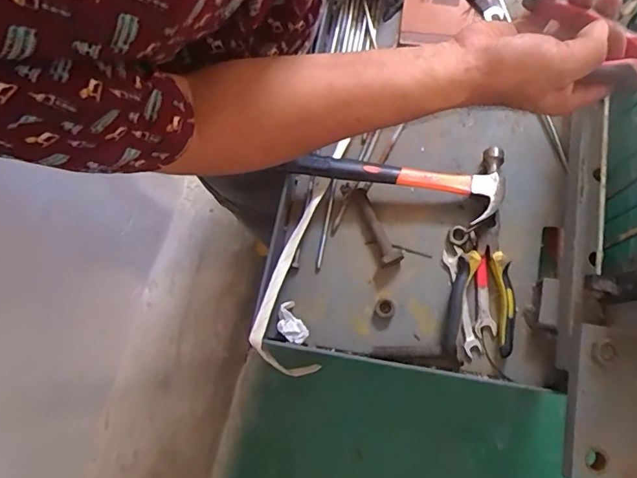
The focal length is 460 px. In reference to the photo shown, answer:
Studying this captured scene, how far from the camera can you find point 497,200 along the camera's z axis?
1.940ft

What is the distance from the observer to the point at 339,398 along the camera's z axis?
4.022 feet

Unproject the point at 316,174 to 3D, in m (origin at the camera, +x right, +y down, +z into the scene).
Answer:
(0.000, -0.086, 0.628)

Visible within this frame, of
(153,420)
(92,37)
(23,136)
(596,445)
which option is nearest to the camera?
(92,37)

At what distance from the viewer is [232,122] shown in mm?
363

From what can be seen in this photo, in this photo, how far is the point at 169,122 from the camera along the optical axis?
347 millimetres

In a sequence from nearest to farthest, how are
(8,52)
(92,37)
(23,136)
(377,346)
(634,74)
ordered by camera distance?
1. (8,52)
2. (92,37)
3. (23,136)
4. (634,74)
5. (377,346)

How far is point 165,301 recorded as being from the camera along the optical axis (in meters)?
1.197

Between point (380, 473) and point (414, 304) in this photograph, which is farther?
point (380, 473)

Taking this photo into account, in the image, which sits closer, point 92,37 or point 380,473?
point 92,37

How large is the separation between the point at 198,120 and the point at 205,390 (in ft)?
3.200

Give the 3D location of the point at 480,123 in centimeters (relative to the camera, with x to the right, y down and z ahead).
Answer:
(24.1, -17.0, 65.7)

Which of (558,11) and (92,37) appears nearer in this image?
(92,37)

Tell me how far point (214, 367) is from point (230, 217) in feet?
1.333

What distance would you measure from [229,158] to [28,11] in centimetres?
18.5

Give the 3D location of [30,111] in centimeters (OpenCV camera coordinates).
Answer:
(-14.8, -6.7, 26.2)

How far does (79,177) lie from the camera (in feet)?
3.377

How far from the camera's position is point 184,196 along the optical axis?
126.5cm

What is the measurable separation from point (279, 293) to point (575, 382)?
0.366 m

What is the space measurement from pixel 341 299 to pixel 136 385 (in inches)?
29.11

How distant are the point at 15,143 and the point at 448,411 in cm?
112.8

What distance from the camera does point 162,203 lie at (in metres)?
1.146

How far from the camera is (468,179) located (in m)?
0.610
